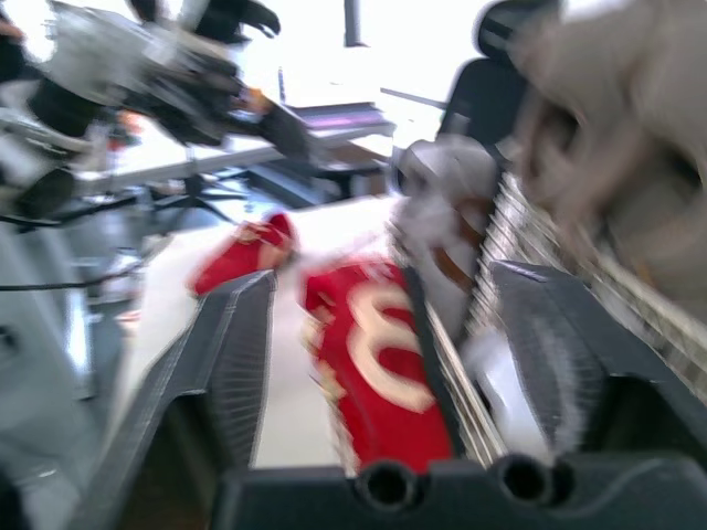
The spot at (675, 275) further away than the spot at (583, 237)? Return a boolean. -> false
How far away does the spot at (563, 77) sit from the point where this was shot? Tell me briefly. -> The spot at (563, 77) is at a depth of 187 mm.
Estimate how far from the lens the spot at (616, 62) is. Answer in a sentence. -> The camera sees the spot at (616, 62) at a depth of 176 mm.
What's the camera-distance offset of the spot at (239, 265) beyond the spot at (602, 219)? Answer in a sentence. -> Compared with the spot at (602, 219), the spot at (239, 265) is farther from the lens by 326 mm.
